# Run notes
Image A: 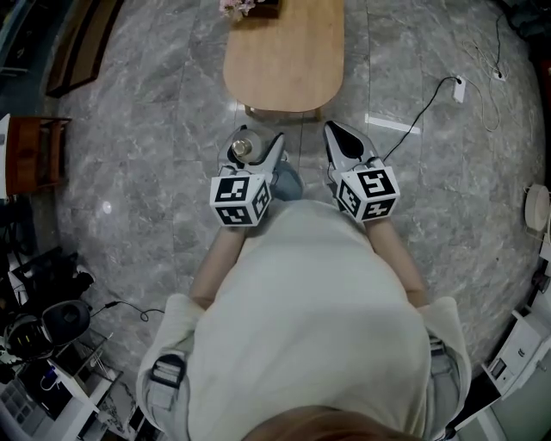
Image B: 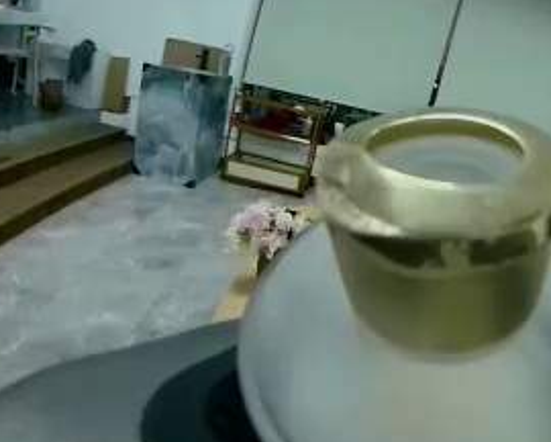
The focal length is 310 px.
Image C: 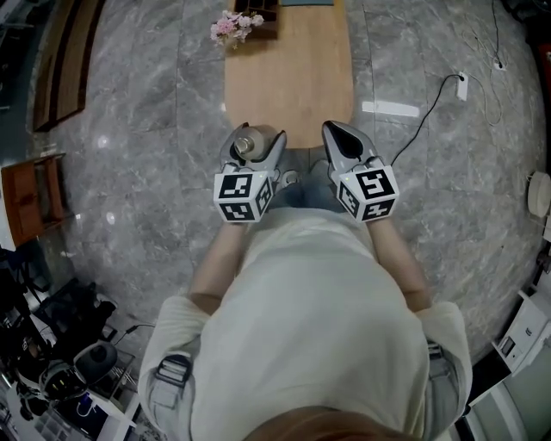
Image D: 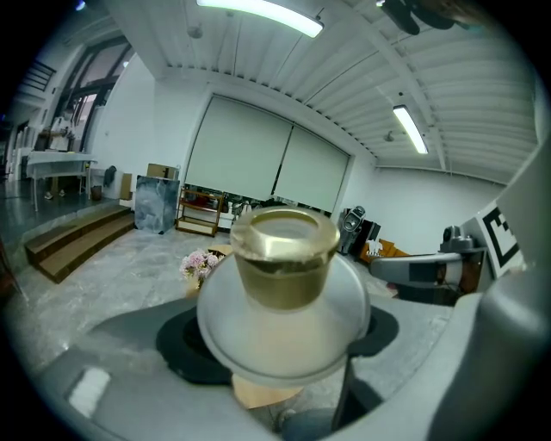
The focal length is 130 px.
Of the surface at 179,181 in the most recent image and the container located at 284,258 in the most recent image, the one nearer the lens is the container located at 284,258 in the most recent image.
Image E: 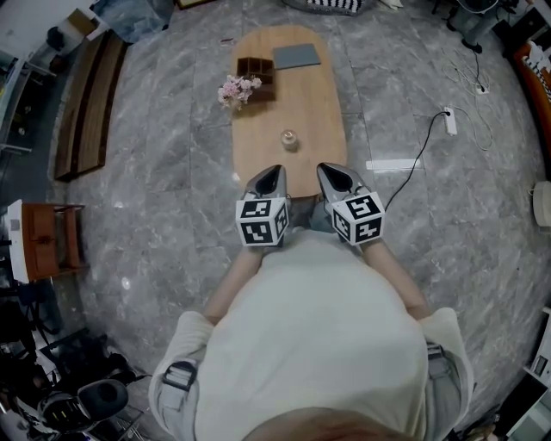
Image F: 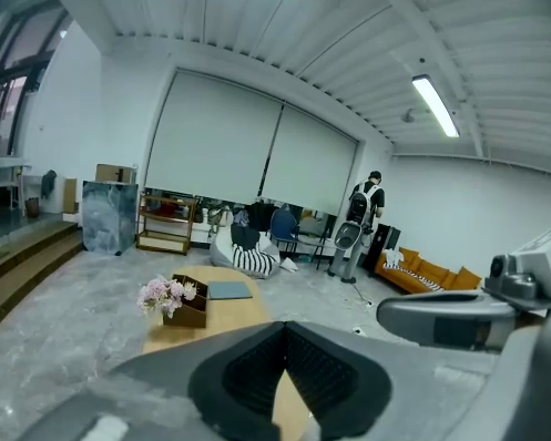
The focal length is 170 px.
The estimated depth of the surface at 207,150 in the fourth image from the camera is 1.93 meters.
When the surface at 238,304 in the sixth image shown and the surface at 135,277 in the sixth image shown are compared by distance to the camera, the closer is the surface at 238,304 in the sixth image shown.
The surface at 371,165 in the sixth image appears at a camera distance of 2.96 meters.
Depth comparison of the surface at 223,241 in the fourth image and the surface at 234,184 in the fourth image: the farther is the surface at 234,184 in the fourth image.
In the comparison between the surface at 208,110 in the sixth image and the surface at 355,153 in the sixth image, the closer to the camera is the surface at 208,110 in the sixth image.
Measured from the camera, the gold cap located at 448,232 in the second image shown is 0.05 meters away.
